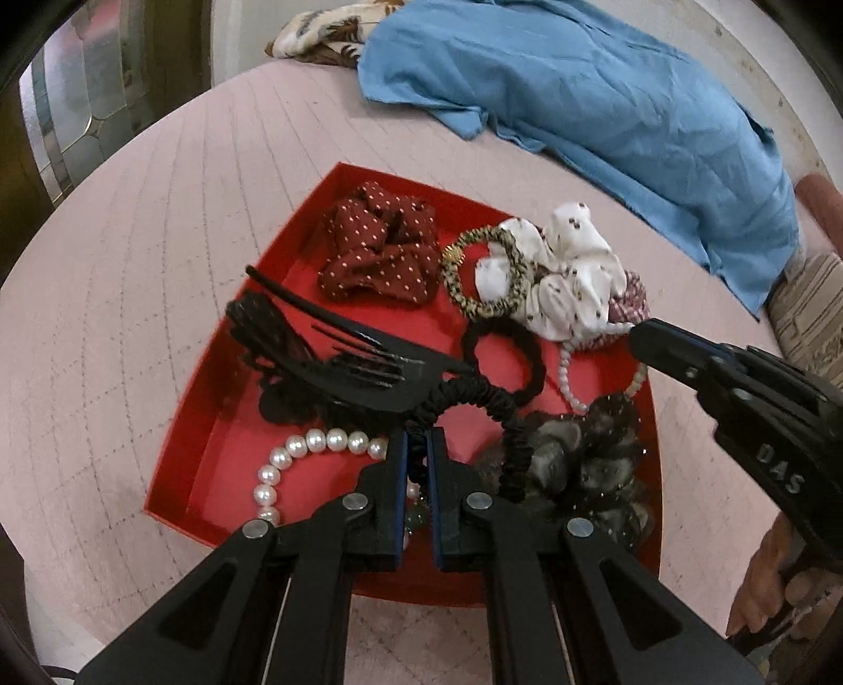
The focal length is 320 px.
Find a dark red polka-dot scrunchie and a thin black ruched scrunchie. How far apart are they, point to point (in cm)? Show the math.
Dark red polka-dot scrunchie: pixel (384, 253), depth ≈ 17.0 cm
Thin black ruched scrunchie: pixel (474, 397), depth ≈ 12.0 cm
Gap in the image plane ≈ 8.1 cm
Depth gap = 17.0 − 12.0 = 5.0 cm
Straight-line distance = √(gap in the image plane² + depth gap²) = √(8.1² + 5.0²) = 9.5 cm
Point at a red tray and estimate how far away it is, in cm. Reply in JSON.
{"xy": [221, 437], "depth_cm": 12.3}
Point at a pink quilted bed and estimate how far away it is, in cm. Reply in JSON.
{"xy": [157, 294], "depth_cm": 15.2}
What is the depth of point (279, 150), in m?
0.253
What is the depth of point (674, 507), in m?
0.165
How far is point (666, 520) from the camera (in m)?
0.158
